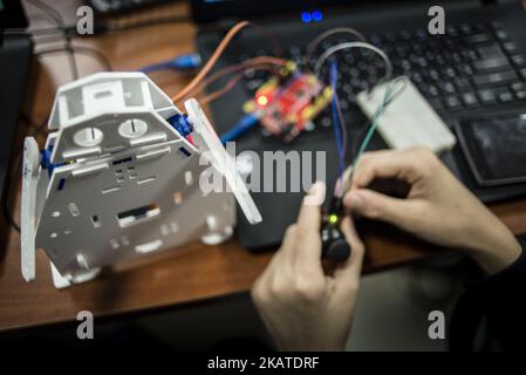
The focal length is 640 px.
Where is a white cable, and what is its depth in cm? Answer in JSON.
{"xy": [354, 46], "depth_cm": 61.6}
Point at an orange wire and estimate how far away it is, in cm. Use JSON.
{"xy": [240, 68], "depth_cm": 60.7}
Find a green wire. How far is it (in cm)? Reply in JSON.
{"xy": [374, 122], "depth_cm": 57.3}
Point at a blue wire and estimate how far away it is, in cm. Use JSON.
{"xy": [336, 118], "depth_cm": 57.8}
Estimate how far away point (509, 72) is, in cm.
59.4
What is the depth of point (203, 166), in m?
0.46
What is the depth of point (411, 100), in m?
0.58
